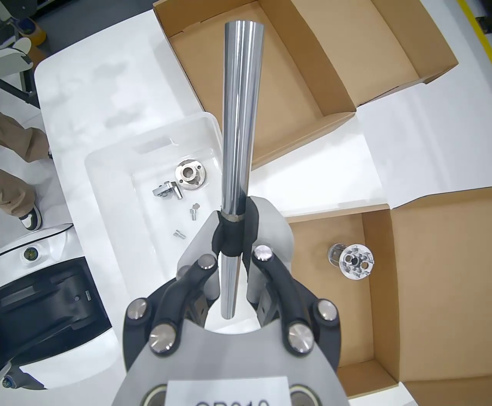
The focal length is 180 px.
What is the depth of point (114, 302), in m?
0.342
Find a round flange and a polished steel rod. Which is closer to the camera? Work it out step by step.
Round flange: at (190, 172), depth ≈ 34.8 cm
Polished steel rod: at (243, 38), depth ≈ 7.3 cm
Depths: 7.3 < 34.8
Closer: polished steel rod
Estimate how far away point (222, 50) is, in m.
0.349
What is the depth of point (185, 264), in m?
0.087
